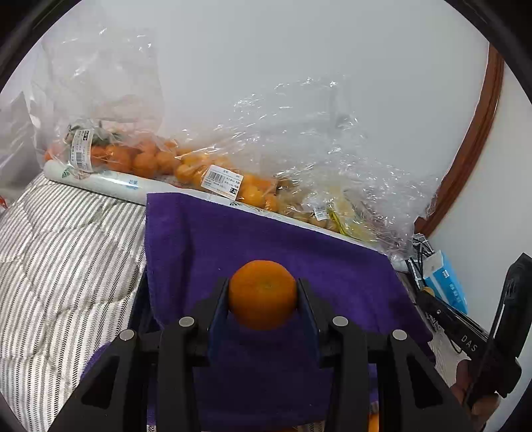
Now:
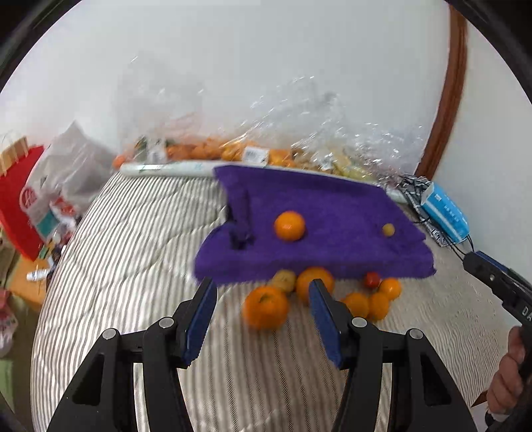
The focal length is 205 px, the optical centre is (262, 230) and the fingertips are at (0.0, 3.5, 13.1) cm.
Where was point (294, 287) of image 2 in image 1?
out of view
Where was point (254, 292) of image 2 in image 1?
out of view
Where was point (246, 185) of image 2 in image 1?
[193, 233]
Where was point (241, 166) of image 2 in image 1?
[194, 197]
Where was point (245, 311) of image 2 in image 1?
out of view
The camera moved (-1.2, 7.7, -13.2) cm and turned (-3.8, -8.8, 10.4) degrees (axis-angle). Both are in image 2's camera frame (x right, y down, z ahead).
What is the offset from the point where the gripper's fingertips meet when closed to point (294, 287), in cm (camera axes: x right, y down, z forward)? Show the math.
In image 1: out of view, so can't triangulate
Depth ≈ 21.3 cm
Right of the camera ≈ 3.5 cm
Down from the camera ≈ 6.2 cm
Offset = (right, down, depth) - fingertips = (3.5, 6.2, 21.3) - (0.0, 3.5, 13.1) = (3.5, 2.7, 8.2) cm
Would the fingertips close on that exact spot? no
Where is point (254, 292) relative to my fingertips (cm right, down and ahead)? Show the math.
In image 1: out of view, so can't triangulate
Depth ≈ 18.1 cm
Right of the camera = (x - centre x) * depth / focal length = (254 - 262) * 18.1 / 205 = -0.7 cm
Down from the camera = (y - centre y) * depth / focal length = (292 - 230) * 18.1 / 205 = 5.5 cm
Offset = (right, down, depth) - fingertips = (-0.7, 5.5, 18.1) - (0.0, 3.5, 13.1) = (-0.7, 2.0, 5.0) cm
Would the fingertips close on that exact spot? no
